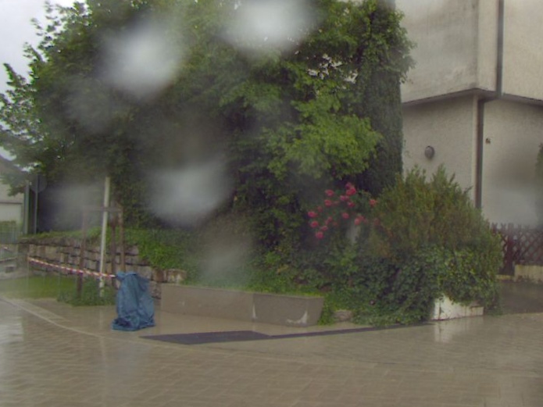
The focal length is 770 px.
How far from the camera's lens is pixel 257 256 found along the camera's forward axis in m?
13.1

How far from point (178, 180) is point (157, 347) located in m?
4.35

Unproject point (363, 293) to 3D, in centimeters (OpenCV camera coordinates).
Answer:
(138, 129, 1145)

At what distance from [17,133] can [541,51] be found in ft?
52.5

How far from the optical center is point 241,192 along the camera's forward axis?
14.5 meters

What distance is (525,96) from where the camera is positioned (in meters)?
16.7

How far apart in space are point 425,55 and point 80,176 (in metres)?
12.1

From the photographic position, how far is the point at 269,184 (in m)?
12.9

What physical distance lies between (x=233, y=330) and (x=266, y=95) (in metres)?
4.12

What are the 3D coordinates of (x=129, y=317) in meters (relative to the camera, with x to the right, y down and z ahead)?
(-1.84, 1.43, 10.07)

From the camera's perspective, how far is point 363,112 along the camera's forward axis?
12.4 metres

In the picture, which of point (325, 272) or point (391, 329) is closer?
point (391, 329)

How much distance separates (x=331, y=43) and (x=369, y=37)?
78 cm

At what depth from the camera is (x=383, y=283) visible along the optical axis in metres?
11.5

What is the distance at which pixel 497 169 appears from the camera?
16.3 metres

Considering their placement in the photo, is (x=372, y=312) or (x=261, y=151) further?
(x=261, y=151)

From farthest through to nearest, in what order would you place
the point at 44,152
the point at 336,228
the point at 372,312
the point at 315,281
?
the point at 44,152, the point at 336,228, the point at 315,281, the point at 372,312

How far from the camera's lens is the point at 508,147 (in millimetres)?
16475

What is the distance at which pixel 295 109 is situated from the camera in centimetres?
1229

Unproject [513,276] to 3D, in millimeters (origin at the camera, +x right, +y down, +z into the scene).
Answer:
(4779, 1392, 14959)

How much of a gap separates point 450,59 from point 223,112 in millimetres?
4828

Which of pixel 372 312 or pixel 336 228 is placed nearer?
pixel 372 312

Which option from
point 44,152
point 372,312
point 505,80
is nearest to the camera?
point 372,312
